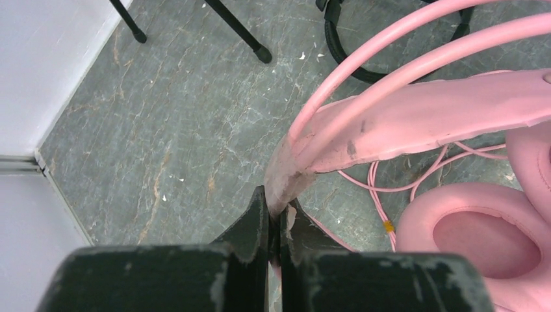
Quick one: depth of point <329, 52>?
37.6 centimeters
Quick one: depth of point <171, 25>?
48.3 centimeters
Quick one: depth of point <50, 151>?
58.9 centimeters
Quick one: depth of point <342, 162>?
9.9 centimeters
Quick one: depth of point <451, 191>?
19.8 centimeters
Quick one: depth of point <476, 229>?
18.3 centimeters
